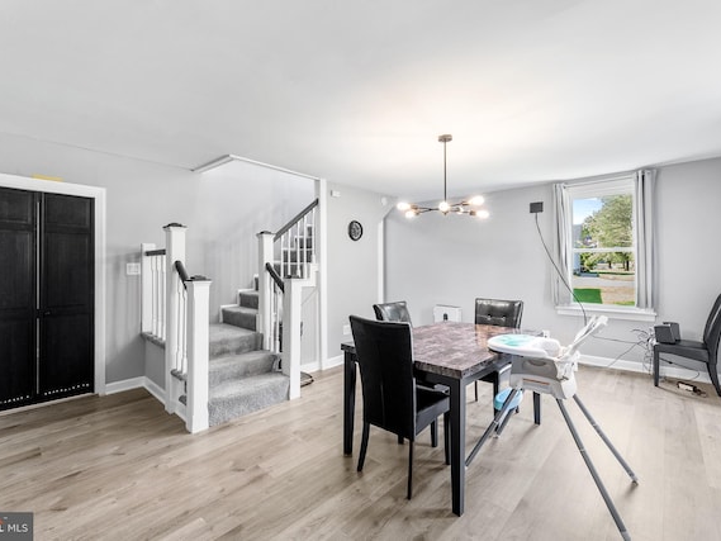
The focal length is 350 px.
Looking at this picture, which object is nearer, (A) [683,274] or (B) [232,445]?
(B) [232,445]

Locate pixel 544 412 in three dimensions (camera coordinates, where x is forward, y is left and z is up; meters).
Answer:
(3.11, -1.61, -1.25)

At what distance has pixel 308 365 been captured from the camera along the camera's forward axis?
431 cm

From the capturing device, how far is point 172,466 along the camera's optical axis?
2235mm

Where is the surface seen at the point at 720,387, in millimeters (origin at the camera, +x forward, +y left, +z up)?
(3566, -3564, -1158)

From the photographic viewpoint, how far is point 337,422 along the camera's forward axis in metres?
2.91

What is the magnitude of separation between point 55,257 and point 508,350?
153 inches

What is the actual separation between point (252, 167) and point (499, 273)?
3.85 meters

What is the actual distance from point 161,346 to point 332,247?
88.3 inches

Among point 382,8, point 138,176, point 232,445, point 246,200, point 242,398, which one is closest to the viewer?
point 382,8

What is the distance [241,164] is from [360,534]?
170 inches

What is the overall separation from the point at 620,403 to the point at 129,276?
499 cm

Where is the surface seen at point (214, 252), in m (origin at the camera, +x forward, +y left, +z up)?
(4.30, 1.82, 0.22)

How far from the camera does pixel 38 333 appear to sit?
3070 millimetres

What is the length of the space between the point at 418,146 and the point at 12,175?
11.8 feet

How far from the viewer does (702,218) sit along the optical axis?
3.88m

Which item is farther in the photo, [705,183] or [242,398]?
[705,183]

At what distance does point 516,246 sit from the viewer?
5046 mm

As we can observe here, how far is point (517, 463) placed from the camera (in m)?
2.32

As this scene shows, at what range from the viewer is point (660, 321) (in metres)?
4.12

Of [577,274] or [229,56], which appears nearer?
[229,56]

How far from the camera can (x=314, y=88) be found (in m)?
2.22

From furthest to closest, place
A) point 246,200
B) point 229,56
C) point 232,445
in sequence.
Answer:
point 246,200 > point 232,445 > point 229,56
